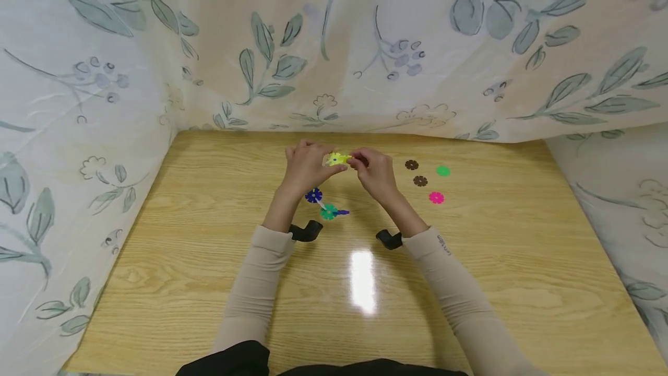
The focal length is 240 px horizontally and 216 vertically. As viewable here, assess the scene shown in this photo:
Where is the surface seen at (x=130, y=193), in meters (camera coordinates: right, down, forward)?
(-0.407, 0.013, 0.495)

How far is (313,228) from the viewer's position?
41.9cm

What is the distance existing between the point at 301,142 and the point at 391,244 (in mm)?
258

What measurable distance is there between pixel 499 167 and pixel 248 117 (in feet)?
2.041

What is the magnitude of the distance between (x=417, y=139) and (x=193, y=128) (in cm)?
61.6

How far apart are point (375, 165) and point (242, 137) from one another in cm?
42.9

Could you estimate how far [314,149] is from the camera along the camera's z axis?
39.3 centimetres

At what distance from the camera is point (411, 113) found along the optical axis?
1.714 ft

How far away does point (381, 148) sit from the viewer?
2.120 feet

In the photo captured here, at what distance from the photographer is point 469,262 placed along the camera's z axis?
47.8 cm

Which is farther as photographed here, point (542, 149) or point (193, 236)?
point (542, 149)

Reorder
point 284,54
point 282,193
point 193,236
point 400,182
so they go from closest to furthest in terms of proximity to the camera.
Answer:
point 282,193
point 284,54
point 193,236
point 400,182

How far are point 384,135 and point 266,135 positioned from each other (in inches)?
12.84

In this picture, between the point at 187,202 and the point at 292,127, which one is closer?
the point at 187,202

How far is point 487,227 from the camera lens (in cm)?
51.8

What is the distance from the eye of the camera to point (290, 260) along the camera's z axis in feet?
1.616

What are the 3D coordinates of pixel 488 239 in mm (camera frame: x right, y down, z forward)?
(320, 117, 501)

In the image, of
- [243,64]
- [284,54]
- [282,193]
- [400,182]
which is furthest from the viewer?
[400,182]

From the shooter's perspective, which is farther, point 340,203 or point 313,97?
point 340,203

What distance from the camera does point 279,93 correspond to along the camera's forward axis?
484 millimetres

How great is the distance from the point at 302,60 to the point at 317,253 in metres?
0.395

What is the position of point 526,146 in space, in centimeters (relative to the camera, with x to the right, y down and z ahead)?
(50.6, -12.2, 63.8)

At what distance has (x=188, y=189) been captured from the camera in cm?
56.6
